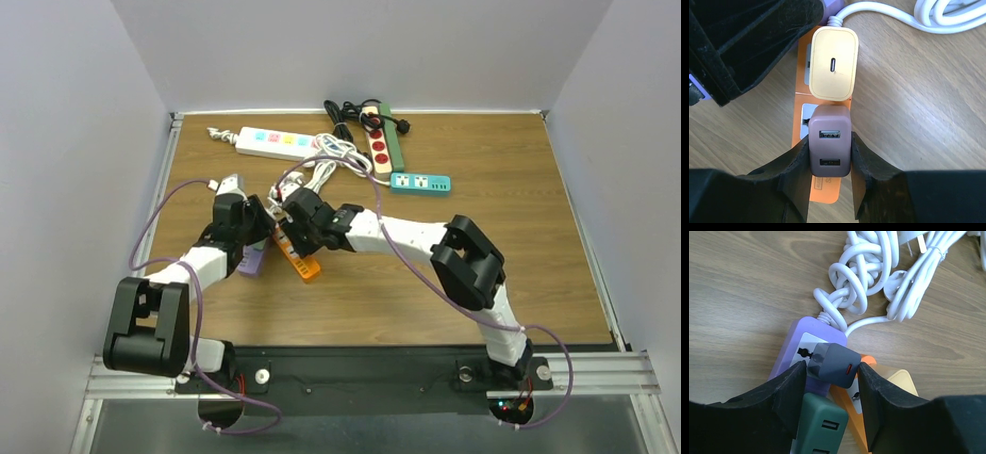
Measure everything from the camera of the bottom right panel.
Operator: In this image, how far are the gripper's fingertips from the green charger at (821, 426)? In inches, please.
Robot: Around 2 inches to the green charger at (821, 426).
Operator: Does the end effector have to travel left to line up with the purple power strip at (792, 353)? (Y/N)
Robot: Y.
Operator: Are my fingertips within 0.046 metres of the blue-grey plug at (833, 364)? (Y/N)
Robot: Y.
